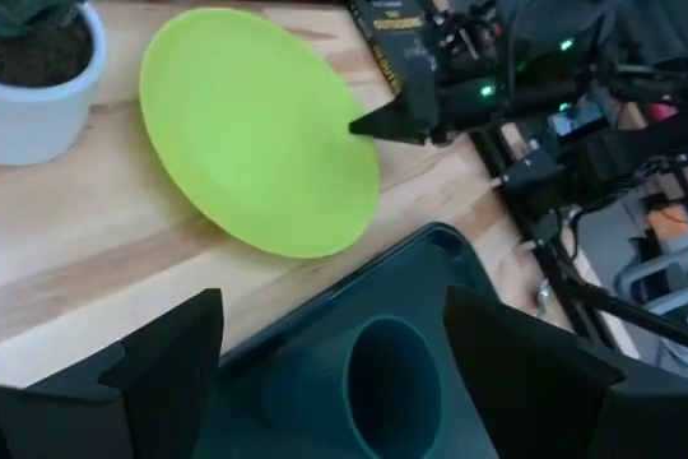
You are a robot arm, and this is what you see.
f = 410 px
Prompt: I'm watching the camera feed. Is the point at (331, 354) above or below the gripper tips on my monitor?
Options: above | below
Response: below

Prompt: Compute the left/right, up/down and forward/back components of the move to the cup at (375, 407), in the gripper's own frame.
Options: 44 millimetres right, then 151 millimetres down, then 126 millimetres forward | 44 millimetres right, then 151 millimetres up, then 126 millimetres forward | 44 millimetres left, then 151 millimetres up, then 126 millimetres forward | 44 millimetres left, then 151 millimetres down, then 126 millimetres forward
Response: 44 millimetres right, then 151 millimetres down, then 126 millimetres forward

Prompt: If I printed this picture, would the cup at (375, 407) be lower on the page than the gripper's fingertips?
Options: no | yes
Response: yes

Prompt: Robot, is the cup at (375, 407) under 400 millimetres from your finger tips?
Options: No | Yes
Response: Yes

